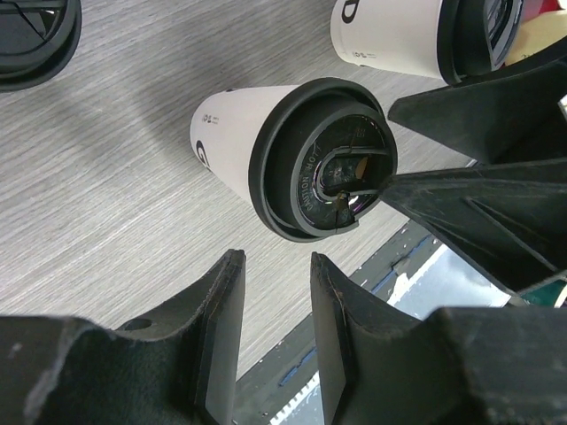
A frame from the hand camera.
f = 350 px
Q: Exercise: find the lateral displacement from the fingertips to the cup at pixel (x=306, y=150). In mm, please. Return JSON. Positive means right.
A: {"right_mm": 13}
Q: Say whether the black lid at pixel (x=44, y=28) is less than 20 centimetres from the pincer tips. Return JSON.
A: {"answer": true}
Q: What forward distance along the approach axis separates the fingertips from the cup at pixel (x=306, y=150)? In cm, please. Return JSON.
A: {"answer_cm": 4.0}
